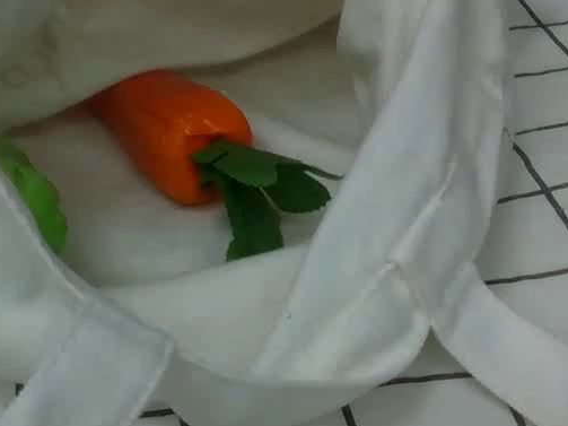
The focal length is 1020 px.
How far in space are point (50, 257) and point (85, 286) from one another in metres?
0.010

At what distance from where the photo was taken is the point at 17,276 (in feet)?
0.786

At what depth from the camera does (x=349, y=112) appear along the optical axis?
40.6 centimetres

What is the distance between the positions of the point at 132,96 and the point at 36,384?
0.188 meters

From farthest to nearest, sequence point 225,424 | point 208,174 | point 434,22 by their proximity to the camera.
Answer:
point 208,174, point 434,22, point 225,424

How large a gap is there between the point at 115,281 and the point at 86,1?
104 mm

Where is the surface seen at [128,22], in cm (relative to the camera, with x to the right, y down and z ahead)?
(-5.8, -7.1, 37.8)

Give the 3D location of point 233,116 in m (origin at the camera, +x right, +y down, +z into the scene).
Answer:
(-0.018, -0.034, 0.359)

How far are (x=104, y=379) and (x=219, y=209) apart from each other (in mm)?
156

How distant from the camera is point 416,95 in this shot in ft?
0.959

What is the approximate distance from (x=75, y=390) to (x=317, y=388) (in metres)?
0.080

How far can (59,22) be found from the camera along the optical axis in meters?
0.355

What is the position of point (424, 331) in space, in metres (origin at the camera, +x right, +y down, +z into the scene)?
(0.038, 0.033, 0.288)

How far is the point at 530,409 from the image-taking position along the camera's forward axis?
0.290 metres

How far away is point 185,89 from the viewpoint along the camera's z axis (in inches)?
14.66

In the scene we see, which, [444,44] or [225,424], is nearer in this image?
[225,424]

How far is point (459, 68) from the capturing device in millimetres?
316

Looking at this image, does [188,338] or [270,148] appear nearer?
[188,338]

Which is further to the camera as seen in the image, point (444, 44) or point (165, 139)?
point (165, 139)

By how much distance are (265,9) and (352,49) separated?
74 millimetres

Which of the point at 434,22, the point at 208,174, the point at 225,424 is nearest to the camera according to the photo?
the point at 225,424

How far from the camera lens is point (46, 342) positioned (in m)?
0.246

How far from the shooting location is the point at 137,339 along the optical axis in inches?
8.56
